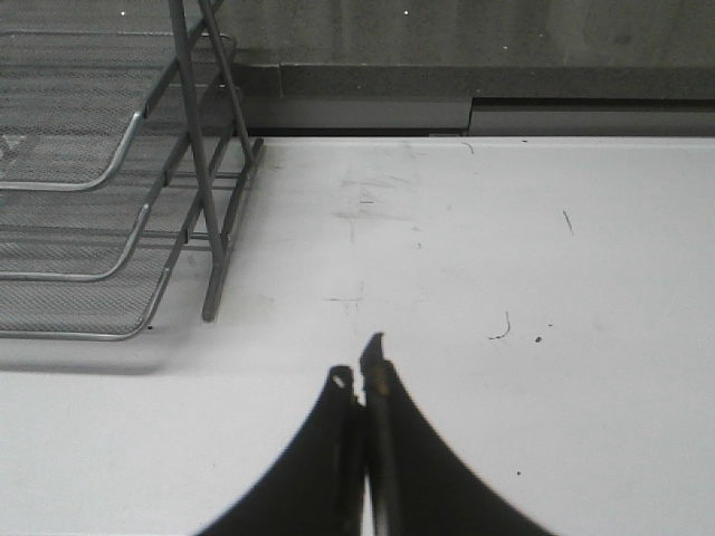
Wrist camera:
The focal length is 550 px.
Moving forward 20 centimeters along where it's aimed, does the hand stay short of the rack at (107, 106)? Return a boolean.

True

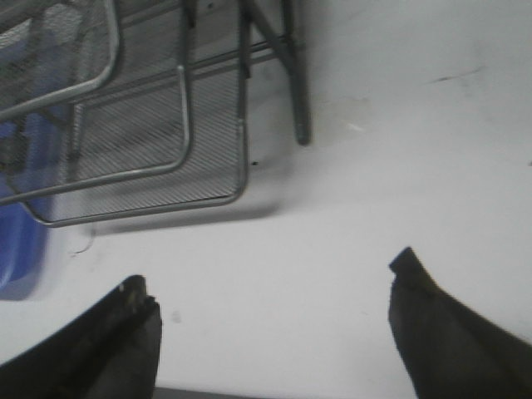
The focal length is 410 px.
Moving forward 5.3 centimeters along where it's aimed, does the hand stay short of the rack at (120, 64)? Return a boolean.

True

